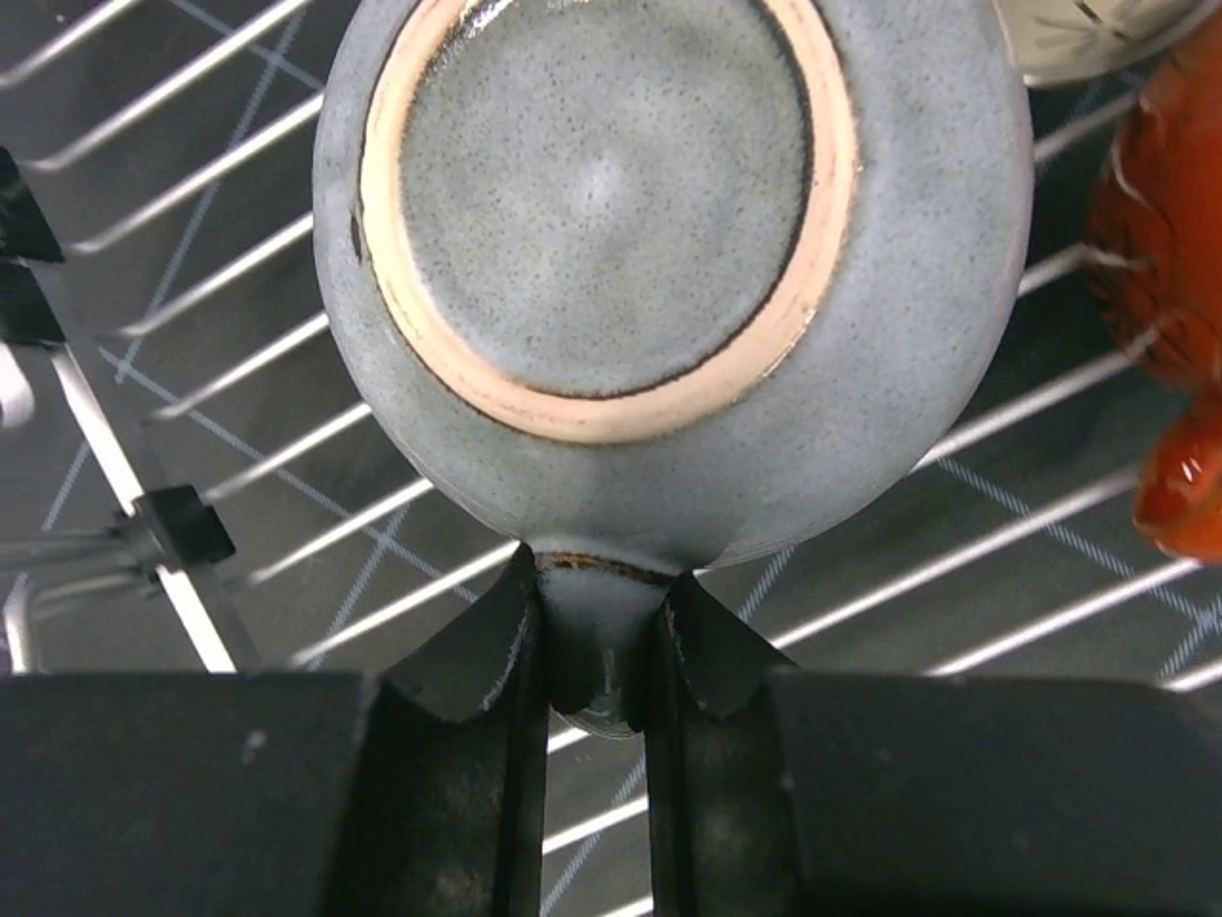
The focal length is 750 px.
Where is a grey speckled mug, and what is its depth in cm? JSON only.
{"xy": [673, 262], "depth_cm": 7.8}
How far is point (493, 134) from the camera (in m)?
0.08
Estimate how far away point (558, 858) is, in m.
0.23
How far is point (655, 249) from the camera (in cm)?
7.8
